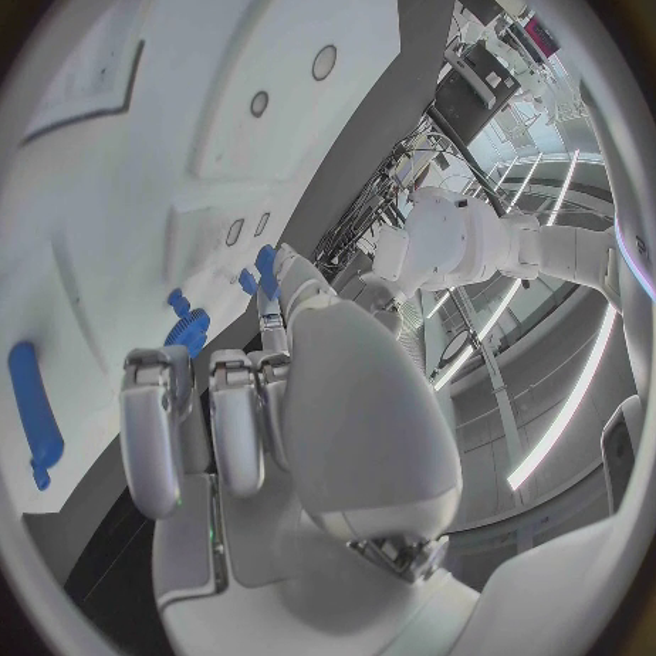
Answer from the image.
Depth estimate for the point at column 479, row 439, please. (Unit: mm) approximately 2231 millimetres
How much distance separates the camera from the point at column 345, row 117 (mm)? approximately 149 millimetres
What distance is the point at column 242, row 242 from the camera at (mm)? approximately 161 millimetres
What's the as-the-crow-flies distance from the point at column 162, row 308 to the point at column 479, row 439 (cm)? approximately 352.7 centimetres
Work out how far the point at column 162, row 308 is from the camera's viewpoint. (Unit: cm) approximately 11.9 centimetres
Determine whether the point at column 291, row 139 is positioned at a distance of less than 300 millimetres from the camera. yes
